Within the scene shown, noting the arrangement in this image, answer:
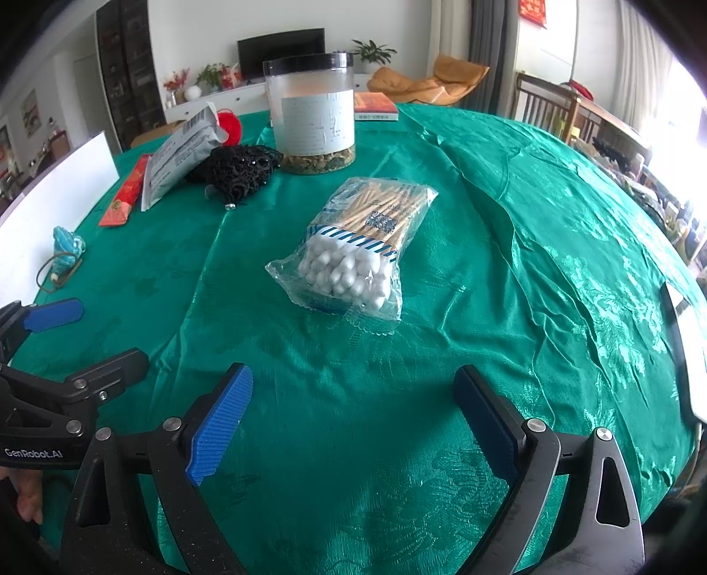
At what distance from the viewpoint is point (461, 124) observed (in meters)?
0.397

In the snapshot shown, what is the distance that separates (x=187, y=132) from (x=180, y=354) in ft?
0.792

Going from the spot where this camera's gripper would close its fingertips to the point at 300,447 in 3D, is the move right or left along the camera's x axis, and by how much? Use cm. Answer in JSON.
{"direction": "left", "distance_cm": 2.1}

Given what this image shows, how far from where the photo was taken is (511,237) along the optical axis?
17.0 centimetres

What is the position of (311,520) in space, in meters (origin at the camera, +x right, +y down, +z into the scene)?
(-0.014, 0.086, 0.077)

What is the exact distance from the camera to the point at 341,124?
0.716 feet

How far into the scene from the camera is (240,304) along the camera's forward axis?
14.6 centimetres

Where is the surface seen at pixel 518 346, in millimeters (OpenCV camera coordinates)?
(89, 28, 123)

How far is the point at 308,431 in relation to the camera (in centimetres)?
10.2

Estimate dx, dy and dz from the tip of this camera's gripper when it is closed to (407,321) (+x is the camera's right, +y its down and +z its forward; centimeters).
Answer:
(2.8, -2.2, 0.8)

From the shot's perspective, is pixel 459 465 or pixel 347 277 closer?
pixel 459 465

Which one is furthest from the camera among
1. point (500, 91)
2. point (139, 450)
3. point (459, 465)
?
point (500, 91)

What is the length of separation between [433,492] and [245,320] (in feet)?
0.399

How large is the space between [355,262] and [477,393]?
0.248 ft

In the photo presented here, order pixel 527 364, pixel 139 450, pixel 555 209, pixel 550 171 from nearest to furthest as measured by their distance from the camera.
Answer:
pixel 139 450
pixel 527 364
pixel 555 209
pixel 550 171

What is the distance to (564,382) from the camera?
10.7 centimetres

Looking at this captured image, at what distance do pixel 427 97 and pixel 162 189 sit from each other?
175.7cm

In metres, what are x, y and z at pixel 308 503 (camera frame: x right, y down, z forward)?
(-0.016, 0.081, 0.082)

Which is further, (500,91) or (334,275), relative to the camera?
(500,91)

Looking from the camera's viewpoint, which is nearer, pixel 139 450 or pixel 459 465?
pixel 139 450

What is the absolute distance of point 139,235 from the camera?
0.199 meters

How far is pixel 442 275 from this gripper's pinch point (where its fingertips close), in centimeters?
7.6

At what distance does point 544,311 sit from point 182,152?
0.335 m

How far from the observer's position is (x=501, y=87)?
1.624m

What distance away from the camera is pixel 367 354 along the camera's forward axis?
0.412 ft

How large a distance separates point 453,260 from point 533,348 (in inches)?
2.92

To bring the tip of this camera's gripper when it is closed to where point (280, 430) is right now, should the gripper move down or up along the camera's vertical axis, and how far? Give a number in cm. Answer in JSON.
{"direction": "down", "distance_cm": 2.1}
